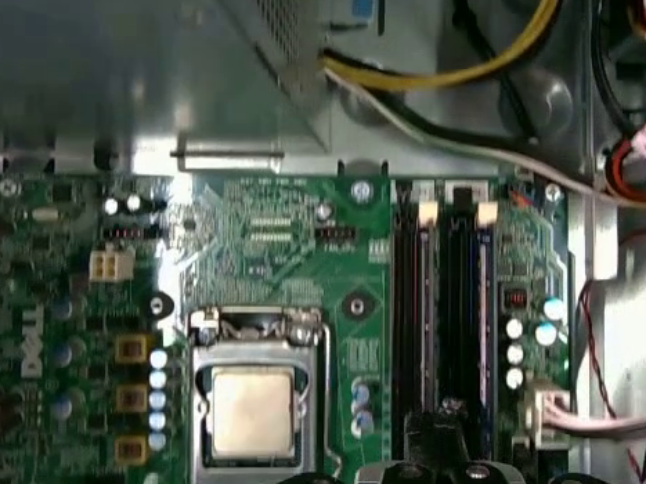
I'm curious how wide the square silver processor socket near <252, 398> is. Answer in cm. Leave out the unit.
3.0
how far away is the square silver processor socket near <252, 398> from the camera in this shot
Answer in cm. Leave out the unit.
20.1
